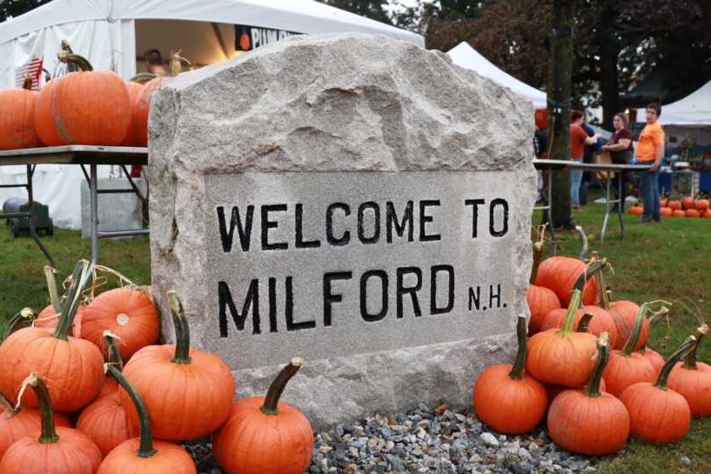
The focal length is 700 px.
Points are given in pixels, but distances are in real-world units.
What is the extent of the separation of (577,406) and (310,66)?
1805 millimetres

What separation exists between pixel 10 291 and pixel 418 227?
355cm

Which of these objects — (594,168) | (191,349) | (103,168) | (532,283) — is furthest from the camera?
(103,168)

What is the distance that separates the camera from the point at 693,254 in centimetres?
793

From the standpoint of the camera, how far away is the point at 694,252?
807cm

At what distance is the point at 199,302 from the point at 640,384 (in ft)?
6.43

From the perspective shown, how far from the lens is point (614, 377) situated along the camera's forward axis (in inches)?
129

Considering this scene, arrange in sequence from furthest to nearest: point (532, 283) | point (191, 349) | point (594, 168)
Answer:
point (594, 168) → point (532, 283) → point (191, 349)

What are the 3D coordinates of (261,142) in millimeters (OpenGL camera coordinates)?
(-380, 383, -2845)

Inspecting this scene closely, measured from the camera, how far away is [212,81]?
2.74 metres

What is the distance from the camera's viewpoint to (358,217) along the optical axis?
3130 mm

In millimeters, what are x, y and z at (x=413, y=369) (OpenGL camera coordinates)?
(272, -618, -3276)

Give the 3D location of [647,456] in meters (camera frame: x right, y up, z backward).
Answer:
(1.21, -0.91, -2.91)

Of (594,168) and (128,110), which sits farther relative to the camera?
(594,168)

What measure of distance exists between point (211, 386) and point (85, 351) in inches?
20.2

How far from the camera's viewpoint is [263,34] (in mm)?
9894

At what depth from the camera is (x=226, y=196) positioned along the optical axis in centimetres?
283

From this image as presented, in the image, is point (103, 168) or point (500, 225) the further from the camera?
point (103, 168)

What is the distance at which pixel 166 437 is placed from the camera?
8.03 feet

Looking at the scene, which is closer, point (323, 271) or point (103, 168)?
point (323, 271)

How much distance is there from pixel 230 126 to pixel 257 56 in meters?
0.31

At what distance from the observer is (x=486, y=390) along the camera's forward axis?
3151mm

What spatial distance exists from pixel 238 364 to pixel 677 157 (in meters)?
19.9
